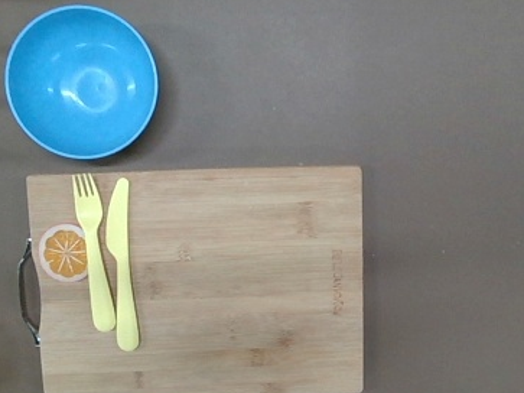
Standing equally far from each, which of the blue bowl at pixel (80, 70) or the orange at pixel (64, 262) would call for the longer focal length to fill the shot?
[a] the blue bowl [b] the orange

[b]

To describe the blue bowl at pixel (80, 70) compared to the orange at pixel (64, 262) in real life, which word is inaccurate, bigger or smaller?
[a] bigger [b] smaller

[b]

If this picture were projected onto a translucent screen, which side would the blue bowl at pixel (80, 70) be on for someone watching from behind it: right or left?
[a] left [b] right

[b]

